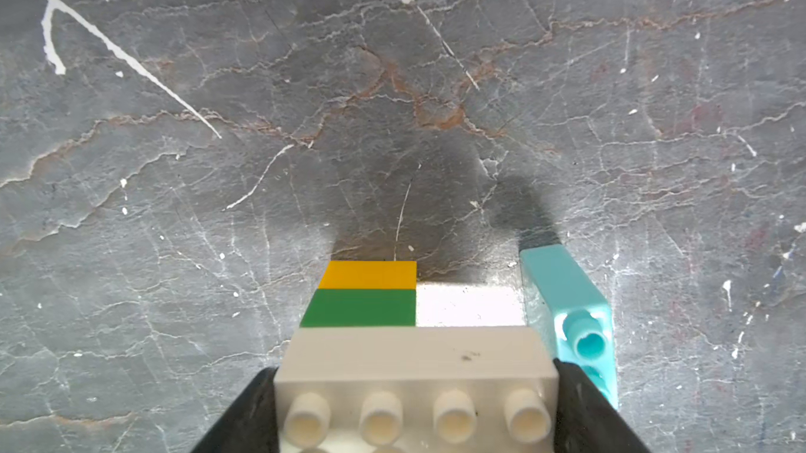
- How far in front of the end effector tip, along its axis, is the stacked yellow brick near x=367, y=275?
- 0.042 metres.
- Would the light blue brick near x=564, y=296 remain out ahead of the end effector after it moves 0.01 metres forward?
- Yes.
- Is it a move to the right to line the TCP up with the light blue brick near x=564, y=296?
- Yes.
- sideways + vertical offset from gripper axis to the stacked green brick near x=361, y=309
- Left by 0.017 metres, up by 0.001 metres.
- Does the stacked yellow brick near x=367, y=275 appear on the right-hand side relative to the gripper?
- No.
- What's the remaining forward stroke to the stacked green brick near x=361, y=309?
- 0.024 metres.
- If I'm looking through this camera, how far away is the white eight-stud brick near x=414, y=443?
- 0.085 metres.
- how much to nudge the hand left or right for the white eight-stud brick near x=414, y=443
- Left by 0.001 metres.
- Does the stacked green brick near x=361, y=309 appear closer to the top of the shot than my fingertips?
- Yes.
